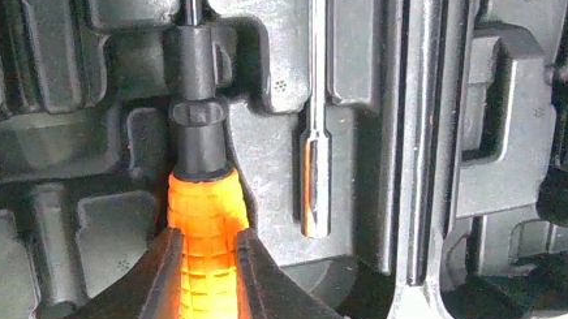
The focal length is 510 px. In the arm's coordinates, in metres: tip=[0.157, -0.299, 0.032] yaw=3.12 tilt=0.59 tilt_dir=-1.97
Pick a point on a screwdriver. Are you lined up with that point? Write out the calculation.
Screwdriver: at (206, 202)
Where the gripper would land: (206, 240)
Gap right in the image ~ -0.002 m
Gap up in the image ~ 0.016 m
Image right, in the arm's axes = (cos(yaw), sin(yaw)) = (cos(3.12), sin(3.12)) = (-1.000, 0.022)
Image up, in the arm's axes = (-sin(yaw), cos(yaw)) = (-0.022, -1.000)
Move = gap right * image right + gap up * image up = -0.002 * (-1.000, 0.022) + 0.016 * (-0.022, -1.000) = (0.002, -0.016) m
Target = tip + move = (0.157, -0.299) + (0.002, -0.016) = (0.159, -0.315) m
Distance to move = sqrt(0.002**2 + (-0.016)**2) = 0.016 m
Lined up (within 0.02 m)? 0.016 < 0.02, so yes
